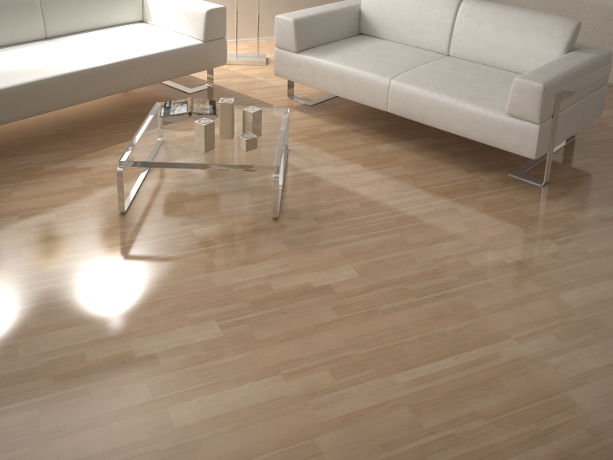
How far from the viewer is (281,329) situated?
2.69 metres

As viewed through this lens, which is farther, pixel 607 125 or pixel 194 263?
pixel 607 125

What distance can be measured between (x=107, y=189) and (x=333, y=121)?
144 centimetres

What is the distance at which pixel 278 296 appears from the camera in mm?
2861

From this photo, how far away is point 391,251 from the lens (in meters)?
3.15

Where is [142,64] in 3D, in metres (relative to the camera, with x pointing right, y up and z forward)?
(-0.94, 0.94, 4.18)

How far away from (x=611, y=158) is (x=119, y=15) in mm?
3124

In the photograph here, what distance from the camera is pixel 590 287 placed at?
2.95 metres

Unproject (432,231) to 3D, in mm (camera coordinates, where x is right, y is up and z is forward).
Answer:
(555, -6, 3298)

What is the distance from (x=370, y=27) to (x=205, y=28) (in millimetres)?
1062

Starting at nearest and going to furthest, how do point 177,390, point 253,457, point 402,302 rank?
point 253,457
point 177,390
point 402,302

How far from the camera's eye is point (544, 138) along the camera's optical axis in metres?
3.51

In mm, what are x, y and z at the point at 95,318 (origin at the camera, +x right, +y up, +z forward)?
(-731, -294, 2731)

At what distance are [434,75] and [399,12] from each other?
72cm

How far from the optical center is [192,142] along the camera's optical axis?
11.3 feet

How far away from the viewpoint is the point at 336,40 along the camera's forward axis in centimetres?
456

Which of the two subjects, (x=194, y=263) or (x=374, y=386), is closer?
(x=374, y=386)

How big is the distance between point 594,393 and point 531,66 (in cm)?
210

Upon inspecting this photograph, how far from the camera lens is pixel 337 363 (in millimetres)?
2549

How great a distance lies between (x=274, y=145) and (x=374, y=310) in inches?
40.0

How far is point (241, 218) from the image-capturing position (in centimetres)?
335

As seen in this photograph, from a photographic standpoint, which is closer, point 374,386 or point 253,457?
point 253,457

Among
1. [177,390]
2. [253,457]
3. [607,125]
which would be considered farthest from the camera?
[607,125]
